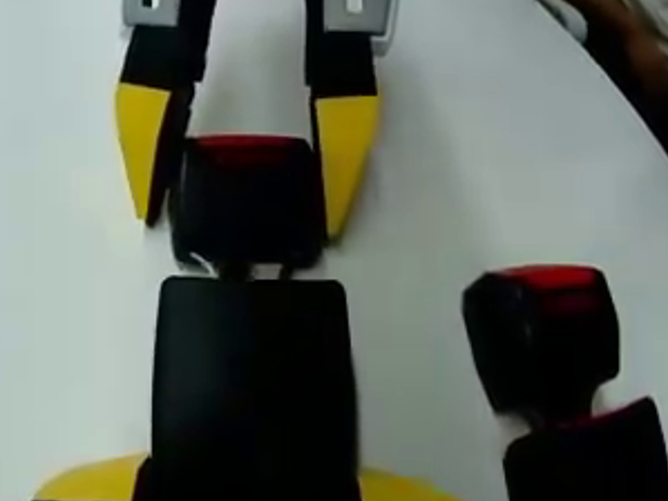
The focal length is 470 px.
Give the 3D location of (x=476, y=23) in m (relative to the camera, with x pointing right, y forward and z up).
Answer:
(0.116, 0.325, 0.170)

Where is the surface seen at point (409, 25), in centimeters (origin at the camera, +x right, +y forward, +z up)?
(5.7, 29.6, 15.1)

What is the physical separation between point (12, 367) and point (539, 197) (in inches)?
9.08

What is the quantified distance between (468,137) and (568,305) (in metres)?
0.12

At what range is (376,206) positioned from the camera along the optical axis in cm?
19.0

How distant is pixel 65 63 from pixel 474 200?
0.22 metres

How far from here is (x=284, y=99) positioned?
0.725ft

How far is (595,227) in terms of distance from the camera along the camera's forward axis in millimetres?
214

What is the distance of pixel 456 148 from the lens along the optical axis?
0.734 ft

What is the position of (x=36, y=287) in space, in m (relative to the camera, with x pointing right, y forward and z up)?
(-0.101, 0.139, -0.013)

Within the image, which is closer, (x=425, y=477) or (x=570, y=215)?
(x=425, y=477)

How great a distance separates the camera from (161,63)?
0.15m

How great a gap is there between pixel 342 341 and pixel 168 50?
0.11 meters

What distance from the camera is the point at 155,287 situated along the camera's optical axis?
0.15 m

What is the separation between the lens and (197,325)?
0.378 ft

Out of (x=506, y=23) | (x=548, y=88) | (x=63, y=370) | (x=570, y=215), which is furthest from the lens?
(x=506, y=23)

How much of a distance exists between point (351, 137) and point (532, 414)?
0.11 m

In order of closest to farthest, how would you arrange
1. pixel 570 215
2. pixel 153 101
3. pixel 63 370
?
pixel 63 370
pixel 153 101
pixel 570 215

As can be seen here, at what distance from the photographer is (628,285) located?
0.20m

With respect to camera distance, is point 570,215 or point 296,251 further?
point 570,215

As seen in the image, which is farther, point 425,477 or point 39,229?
point 39,229

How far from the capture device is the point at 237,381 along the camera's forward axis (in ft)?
0.36

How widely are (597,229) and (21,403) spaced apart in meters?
0.25
